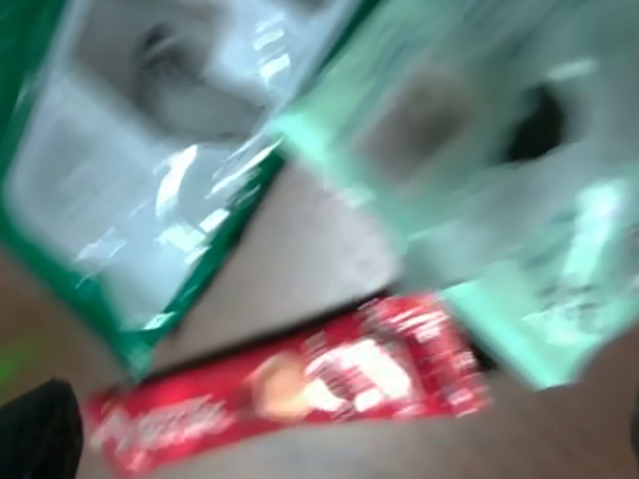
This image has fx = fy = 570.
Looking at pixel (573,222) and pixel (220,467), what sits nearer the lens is pixel (573,222).
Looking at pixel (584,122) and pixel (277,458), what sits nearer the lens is pixel (584,122).
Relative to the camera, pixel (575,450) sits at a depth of 13.8 cm.
